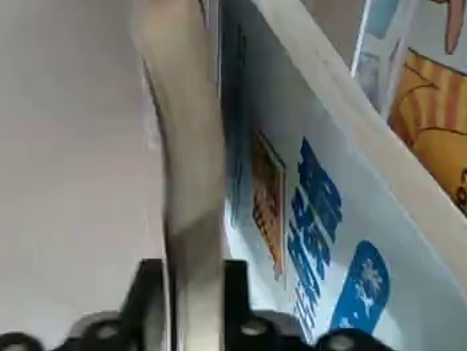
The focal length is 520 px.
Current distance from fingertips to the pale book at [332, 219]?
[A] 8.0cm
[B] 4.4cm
B
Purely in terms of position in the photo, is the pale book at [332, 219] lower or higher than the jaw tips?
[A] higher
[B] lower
A
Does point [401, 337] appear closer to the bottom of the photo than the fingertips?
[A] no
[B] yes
B
